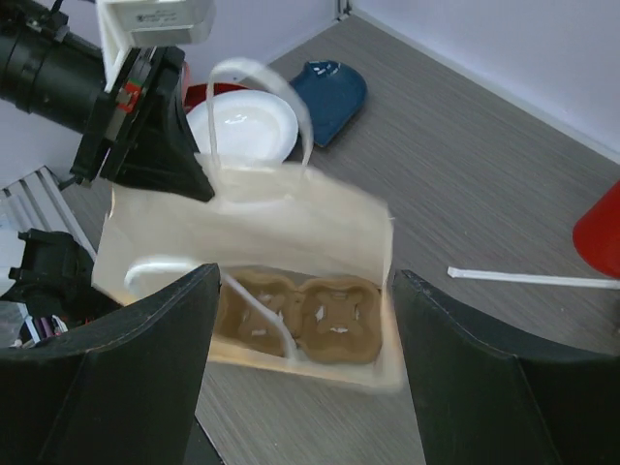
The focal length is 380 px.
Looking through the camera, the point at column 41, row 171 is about 0.685 meters away.
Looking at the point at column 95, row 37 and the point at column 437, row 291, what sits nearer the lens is the point at column 437, row 291.
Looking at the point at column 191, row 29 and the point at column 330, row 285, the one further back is the point at column 330, row 285.
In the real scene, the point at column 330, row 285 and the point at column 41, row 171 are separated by 0.597 meters, point to point.
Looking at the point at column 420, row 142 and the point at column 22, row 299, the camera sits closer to the point at column 22, row 299.
